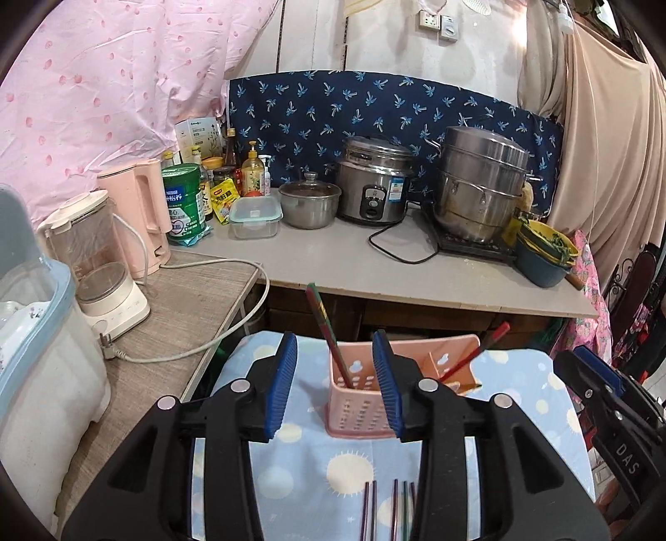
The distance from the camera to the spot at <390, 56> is 75.8 cm.
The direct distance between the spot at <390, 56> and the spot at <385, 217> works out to 71.8 cm.
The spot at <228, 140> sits 78.2 cm from the camera.
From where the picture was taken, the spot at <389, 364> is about 9.1 cm away.
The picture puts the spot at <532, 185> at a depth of 77.6 cm.
